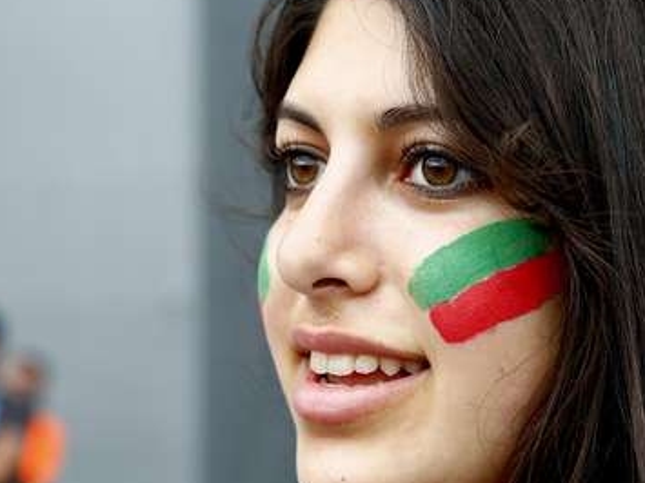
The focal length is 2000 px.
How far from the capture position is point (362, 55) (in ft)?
6.30

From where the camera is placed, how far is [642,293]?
181 centimetres

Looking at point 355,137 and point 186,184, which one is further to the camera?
point 186,184

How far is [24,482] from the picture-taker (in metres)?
7.43

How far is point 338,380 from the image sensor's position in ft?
6.08

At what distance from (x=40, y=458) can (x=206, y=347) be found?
0.96 m

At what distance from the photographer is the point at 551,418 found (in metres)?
1.82

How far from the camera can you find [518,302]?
1.85 metres

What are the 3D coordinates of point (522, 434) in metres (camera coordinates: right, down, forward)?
(0.18, 0.18, 1.84)

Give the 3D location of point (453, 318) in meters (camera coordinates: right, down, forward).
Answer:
(0.12, 0.07, 1.82)

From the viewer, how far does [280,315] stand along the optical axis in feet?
6.29

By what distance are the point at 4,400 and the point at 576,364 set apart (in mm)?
6026

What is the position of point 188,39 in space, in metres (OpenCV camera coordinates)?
(-0.55, -0.84, 8.32)

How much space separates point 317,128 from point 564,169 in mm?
264

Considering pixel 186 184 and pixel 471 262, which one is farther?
pixel 186 184

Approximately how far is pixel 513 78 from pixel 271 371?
906 mm

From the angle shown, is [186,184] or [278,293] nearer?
[278,293]

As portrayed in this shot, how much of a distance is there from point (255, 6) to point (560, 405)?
7.04 m

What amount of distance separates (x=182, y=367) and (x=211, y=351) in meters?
0.13

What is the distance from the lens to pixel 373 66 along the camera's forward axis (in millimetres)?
1902

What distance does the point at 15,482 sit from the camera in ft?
24.3
